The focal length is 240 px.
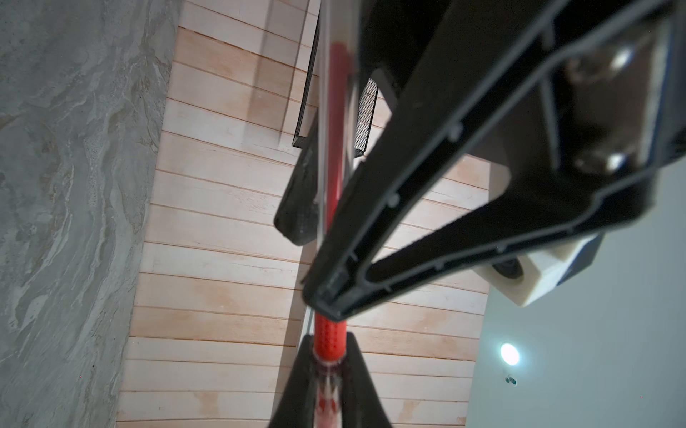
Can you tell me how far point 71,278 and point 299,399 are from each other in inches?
16.00

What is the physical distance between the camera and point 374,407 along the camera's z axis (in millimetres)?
60

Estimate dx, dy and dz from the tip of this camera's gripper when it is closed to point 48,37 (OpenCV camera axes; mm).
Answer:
(-261, -204, 131)

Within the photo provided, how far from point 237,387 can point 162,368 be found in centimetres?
17.7

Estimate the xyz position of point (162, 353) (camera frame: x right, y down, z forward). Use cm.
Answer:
(-37.3, 30.7, 54.5)

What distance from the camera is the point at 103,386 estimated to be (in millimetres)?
427

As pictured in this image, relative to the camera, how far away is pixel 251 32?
527 millimetres

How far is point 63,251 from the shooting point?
288mm

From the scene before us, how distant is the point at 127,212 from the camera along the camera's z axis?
40.3cm

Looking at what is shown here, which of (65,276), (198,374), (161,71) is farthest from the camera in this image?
(198,374)

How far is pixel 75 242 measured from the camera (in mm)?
303

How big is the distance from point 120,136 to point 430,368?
0.901 meters

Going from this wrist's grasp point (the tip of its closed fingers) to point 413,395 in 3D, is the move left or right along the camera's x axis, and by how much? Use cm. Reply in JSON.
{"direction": "right", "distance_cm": 26.3}

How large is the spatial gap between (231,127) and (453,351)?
0.860 m

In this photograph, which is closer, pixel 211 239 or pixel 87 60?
pixel 87 60

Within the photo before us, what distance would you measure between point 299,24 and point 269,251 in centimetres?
50.6

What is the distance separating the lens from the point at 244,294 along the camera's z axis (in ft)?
1.909

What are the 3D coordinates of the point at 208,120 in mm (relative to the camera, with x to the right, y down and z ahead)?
(-257, -184, 523)

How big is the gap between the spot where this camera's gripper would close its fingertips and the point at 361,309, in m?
0.041

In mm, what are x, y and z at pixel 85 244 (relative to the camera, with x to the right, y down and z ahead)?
(-322, 43, 320)

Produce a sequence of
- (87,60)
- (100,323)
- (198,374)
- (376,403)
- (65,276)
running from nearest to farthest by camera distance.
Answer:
(376,403) < (87,60) < (65,276) < (100,323) < (198,374)

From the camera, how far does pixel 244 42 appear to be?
1.724ft

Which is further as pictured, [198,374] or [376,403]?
[198,374]

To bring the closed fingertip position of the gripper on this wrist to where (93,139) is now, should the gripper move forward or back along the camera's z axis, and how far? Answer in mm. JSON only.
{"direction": "forward", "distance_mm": 207}

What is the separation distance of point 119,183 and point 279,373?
1.781 feet

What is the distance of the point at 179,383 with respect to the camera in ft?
1.841

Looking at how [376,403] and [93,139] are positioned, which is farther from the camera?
[93,139]
